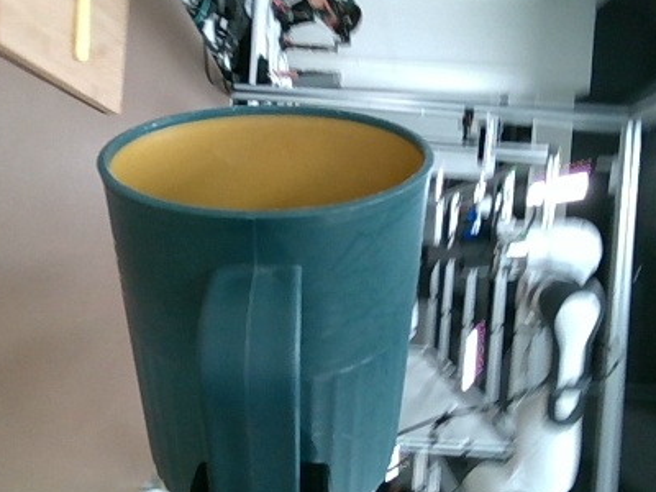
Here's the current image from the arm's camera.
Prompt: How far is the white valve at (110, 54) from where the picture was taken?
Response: I can't answer that: there isn't a white valve in the photo.

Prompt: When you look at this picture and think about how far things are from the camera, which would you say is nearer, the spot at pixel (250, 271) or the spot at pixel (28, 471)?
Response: the spot at pixel (250, 271)

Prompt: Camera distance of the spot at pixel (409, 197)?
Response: approximately 12.7cm

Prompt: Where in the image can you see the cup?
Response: (264, 302)

